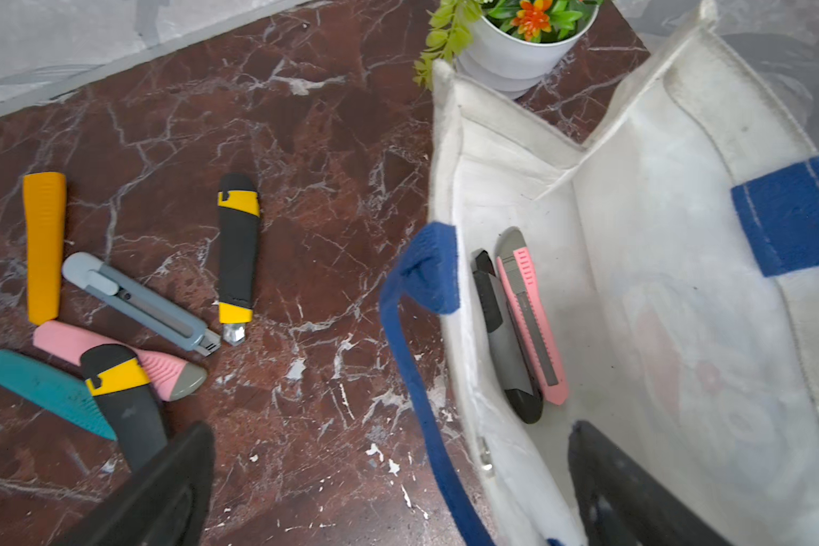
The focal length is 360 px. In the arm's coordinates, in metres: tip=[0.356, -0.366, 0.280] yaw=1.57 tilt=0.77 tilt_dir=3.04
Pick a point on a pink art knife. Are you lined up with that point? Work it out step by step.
Pink art knife: at (531, 317)
Going straight down, the gripper lands at: (368, 381)
Offset right in the picture ≈ 0.161 m
Offset up in the picture ≈ 0.055 m
Picture right, in the arm's axes = (cos(yaw), sin(yaw)) = (cos(1.57), sin(1.57)) = (0.001, 1.000)
Picture up, in the arm's axes = (-sin(yaw), cos(yaw)) = (-1.000, 0.001)
Move = offset right × picture right + offset up × picture up = 0.161 × (0.001, 1.000) + 0.055 × (-1.000, 0.001) = (-0.055, 0.161) m
Target = tip + move = (0.356, -0.366) + (-0.055, 0.161) = (0.301, -0.205) m
Distance to move = √((-0.055)² + 0.161²) = 0.170 m
Lined up (within 0.02 m)? 0.170 ≥ 0.02, so no
